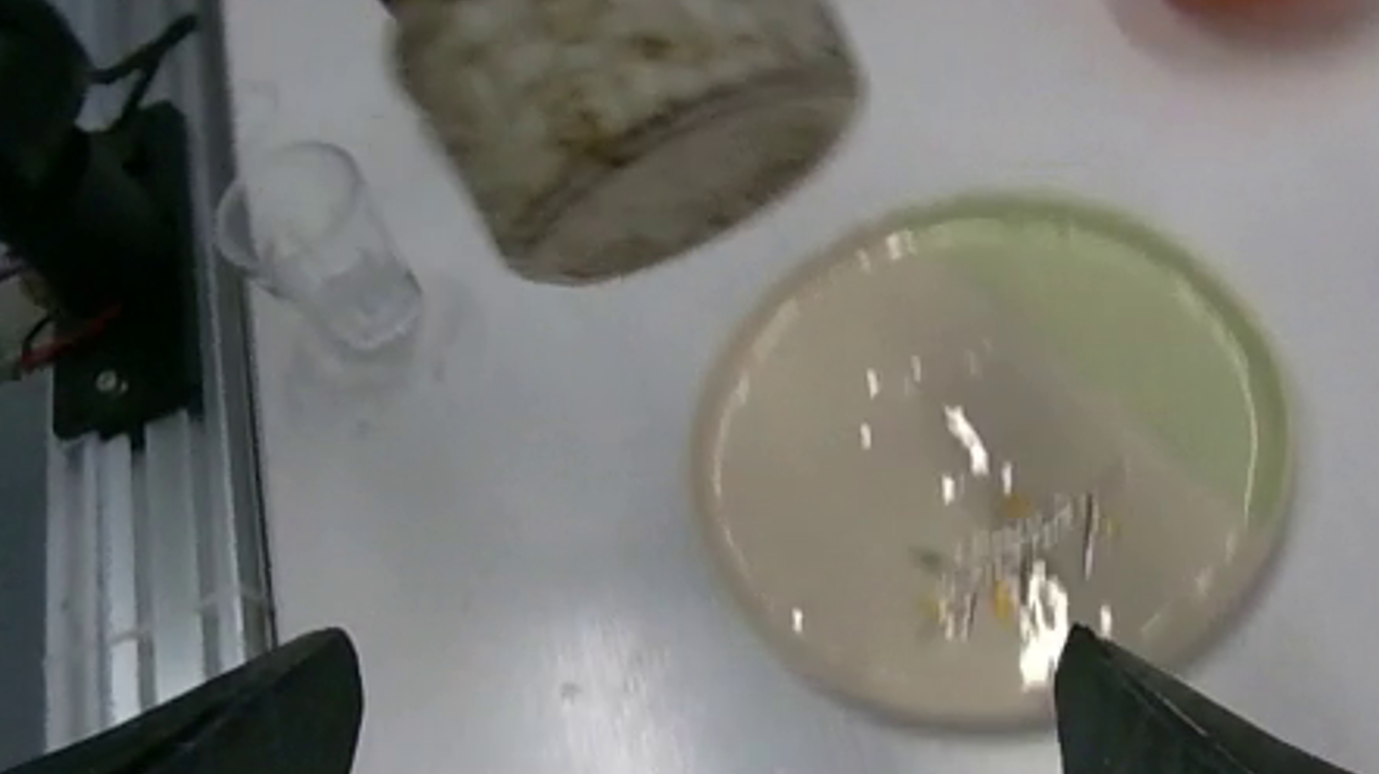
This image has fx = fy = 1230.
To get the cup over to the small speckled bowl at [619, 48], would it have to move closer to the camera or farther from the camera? closer
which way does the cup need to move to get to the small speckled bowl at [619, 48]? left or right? right
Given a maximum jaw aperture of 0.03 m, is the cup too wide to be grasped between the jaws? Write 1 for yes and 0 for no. 1
